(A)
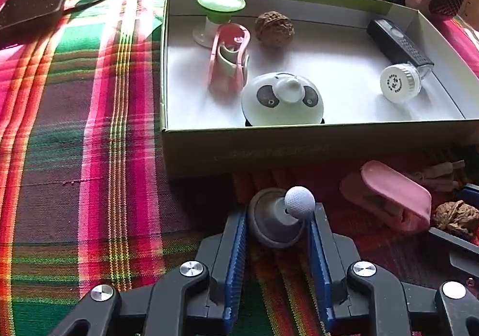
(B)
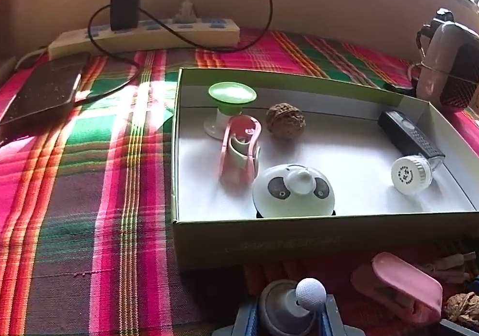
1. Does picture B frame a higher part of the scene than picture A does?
Yes
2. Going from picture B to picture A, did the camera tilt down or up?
Down
